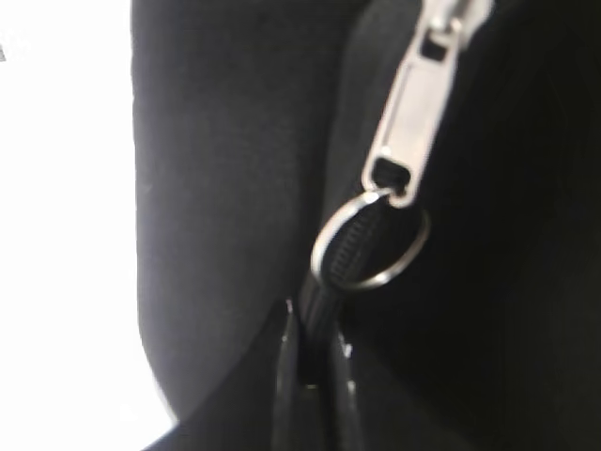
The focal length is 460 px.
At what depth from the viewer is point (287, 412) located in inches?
2.91

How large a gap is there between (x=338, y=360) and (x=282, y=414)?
0.068 ft

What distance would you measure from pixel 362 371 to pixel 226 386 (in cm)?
2.4

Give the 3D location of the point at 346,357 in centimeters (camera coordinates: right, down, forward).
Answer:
(0.8, 2.8, 8.9)

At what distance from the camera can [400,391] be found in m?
0.079

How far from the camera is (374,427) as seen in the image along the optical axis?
0.220ft

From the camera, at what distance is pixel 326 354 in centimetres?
9.5

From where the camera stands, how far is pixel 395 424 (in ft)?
0.224

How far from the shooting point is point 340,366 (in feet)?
0.285

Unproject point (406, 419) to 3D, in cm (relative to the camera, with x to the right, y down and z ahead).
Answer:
(1.5, 3.1, 6.9)

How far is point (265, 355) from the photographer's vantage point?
0.291ft

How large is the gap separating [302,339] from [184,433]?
39 mm

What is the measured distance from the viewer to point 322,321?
102mm

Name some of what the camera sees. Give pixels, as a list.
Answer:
- black fabric (217, 188)
- black ribbed cord (337, 252)
